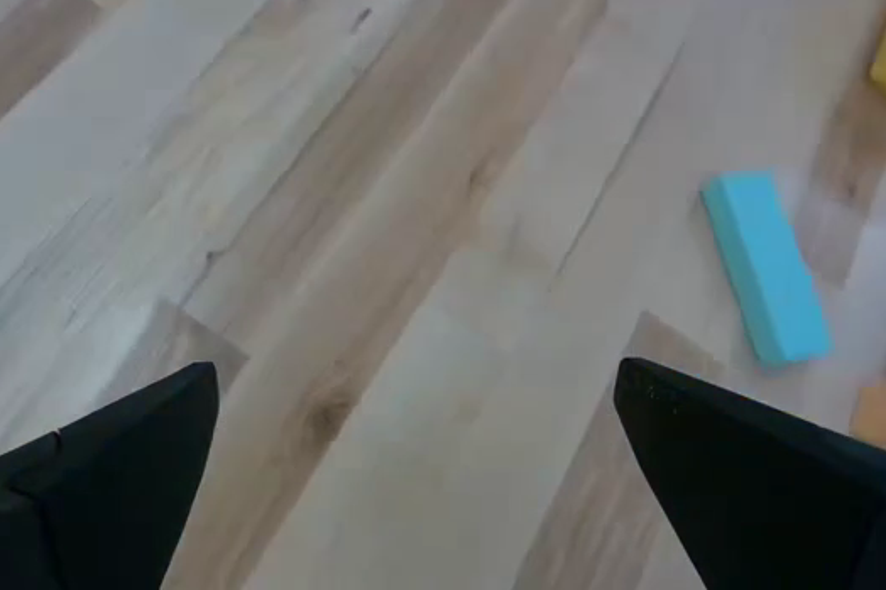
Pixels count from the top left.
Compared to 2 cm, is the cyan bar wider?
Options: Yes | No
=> Yes
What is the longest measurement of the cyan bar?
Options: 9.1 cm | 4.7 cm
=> 9.1 cm
